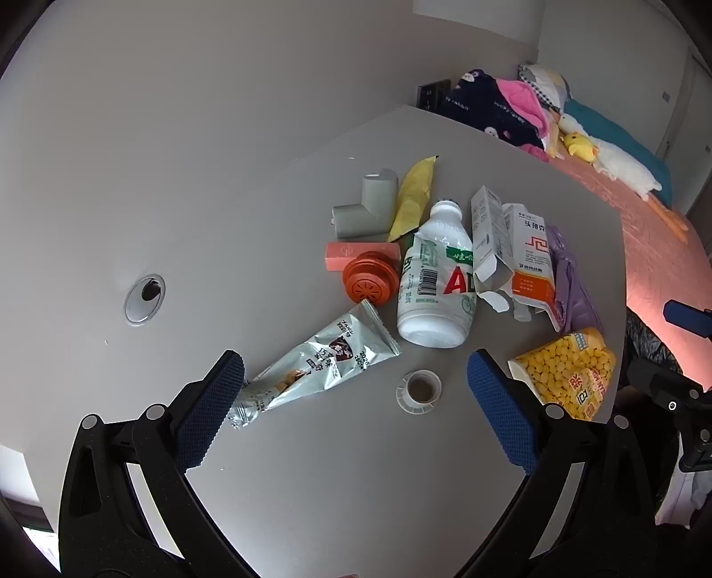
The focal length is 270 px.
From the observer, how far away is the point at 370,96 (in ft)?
1.302

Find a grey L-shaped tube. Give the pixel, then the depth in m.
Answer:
(370,204), 0.243 m

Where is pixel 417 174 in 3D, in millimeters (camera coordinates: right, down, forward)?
(69, -122, 285)

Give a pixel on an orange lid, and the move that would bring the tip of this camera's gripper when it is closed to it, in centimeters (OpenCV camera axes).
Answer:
(370, 280), offset (1.1, -3.7, 7.2)

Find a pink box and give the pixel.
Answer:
[351,254]

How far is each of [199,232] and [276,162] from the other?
0.142m

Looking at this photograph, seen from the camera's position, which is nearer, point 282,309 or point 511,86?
point 282,309

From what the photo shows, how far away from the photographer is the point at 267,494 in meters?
0.144

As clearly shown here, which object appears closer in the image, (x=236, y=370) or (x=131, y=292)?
(x=236, y=370)

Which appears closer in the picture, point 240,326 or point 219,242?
point 240,326

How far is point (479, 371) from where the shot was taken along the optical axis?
0.096 meters

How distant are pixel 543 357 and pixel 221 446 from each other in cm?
25.4

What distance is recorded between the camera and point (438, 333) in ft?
0.591

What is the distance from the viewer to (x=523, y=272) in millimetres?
189

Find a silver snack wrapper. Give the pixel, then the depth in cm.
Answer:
[311, 364], 18.7 cm

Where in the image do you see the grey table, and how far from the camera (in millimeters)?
(250, 230), 282 millimeters

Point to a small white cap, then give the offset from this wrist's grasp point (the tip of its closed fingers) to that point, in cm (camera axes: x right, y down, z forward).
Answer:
[418,391], offset (4.6, 4.3, 5.3)

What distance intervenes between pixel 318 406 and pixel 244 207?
0.799 feet

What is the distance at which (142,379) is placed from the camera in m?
0.186

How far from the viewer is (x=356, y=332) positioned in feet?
0.625

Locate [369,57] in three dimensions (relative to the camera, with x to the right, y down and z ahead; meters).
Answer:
(0.022, -0.369, 0.333)

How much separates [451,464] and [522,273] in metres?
0.155

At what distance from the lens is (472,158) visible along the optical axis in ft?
1.192
